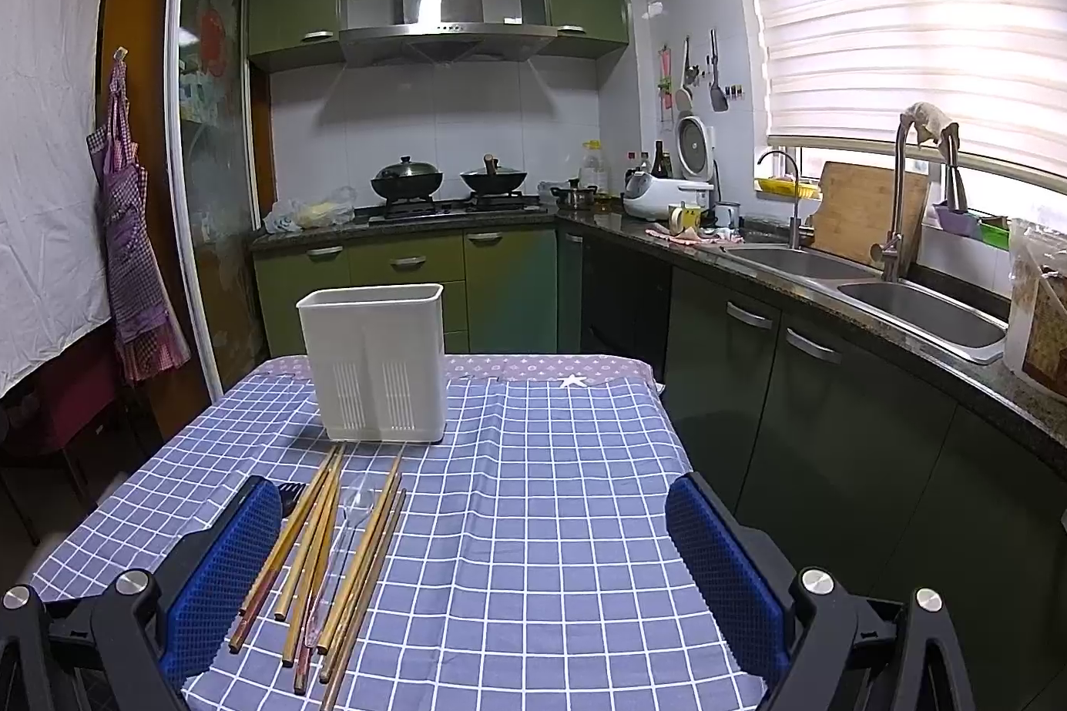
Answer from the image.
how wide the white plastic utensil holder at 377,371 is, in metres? 0.142 m
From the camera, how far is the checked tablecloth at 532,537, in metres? 0.361 m
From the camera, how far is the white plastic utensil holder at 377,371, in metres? 0.473 m
